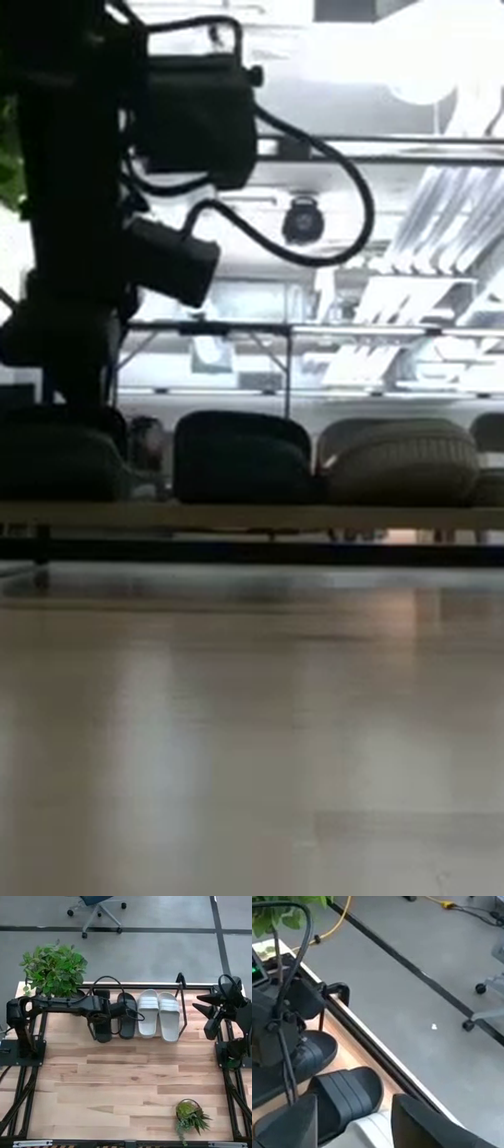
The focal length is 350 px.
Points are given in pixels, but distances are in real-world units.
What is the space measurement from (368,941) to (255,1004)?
2.583 m

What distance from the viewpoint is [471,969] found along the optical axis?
109.56 inches

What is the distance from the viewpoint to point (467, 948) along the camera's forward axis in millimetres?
3017

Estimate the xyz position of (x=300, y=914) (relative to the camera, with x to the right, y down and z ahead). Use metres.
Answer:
(-0.119, -0.164, 0.538)

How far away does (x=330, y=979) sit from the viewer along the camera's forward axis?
2.431 metres

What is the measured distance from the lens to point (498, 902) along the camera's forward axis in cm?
374.5

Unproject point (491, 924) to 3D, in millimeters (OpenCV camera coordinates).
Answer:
(989, -858, 3406)

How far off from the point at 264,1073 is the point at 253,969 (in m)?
0.237

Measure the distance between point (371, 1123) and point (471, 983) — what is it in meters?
2.263

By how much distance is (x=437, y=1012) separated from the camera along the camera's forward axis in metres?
2.336

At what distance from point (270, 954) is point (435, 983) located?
1.762 meters

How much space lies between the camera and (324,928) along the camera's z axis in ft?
9.591

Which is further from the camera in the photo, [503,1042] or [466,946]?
[466,946]

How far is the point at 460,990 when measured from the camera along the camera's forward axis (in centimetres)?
256.4

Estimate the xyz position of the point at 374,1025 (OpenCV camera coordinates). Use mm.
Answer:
(-27, 22, 2158)

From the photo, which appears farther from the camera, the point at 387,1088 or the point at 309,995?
the point at 387,1088

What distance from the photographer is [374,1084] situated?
23.63 inches

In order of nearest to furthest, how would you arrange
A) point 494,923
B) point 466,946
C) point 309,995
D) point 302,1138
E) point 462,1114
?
point 302,1138 < point 309,995 < point 462,1114 < point 466,946 < point 494,923

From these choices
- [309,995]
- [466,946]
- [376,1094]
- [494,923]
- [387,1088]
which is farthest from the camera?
[494,923]

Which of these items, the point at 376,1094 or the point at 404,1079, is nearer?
the point at 376,1094

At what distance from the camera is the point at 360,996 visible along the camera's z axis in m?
2.336

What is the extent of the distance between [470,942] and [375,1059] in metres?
2.577

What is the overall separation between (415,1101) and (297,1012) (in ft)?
1.422
